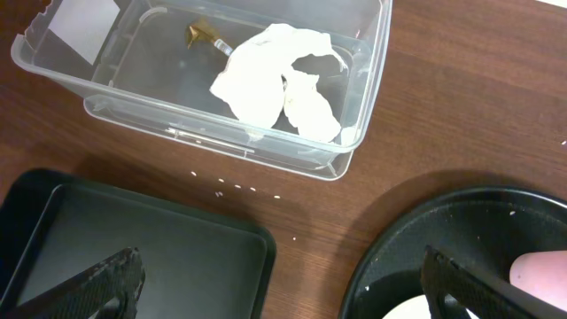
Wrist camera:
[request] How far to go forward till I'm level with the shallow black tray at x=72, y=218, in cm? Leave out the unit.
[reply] 18
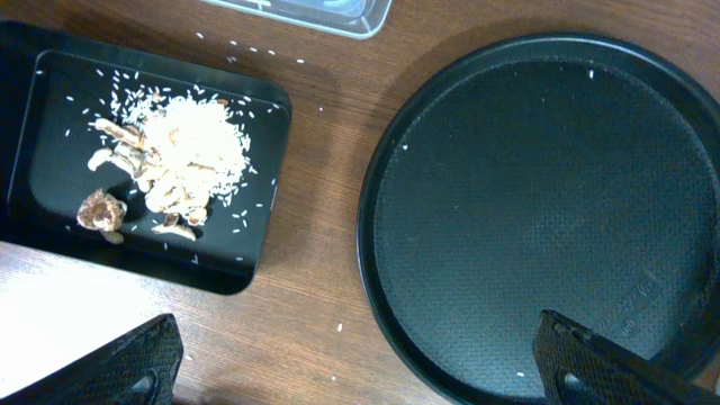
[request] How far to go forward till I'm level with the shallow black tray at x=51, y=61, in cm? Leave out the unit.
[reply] 30
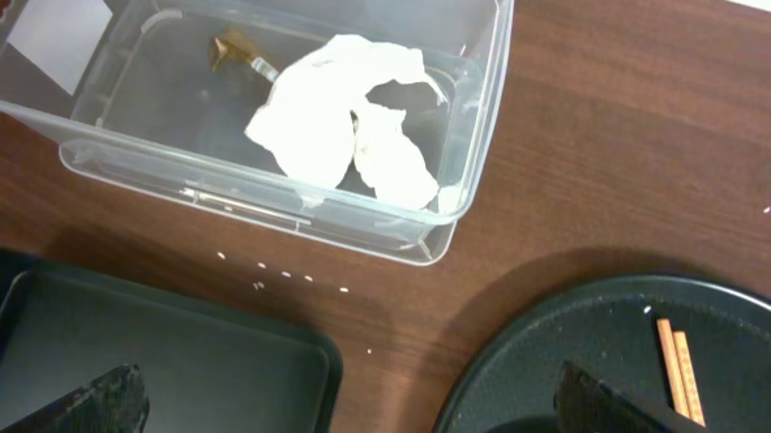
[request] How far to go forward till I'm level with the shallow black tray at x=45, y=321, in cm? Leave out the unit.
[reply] 18
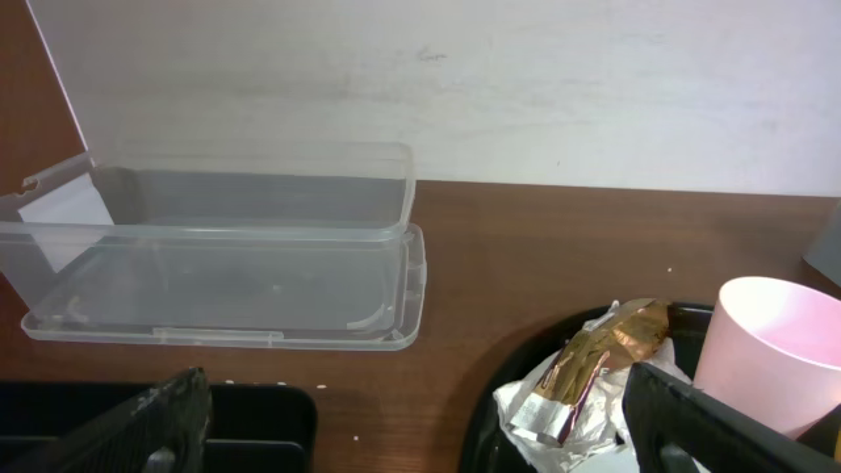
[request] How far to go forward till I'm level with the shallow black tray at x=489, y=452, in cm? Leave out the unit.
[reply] 10
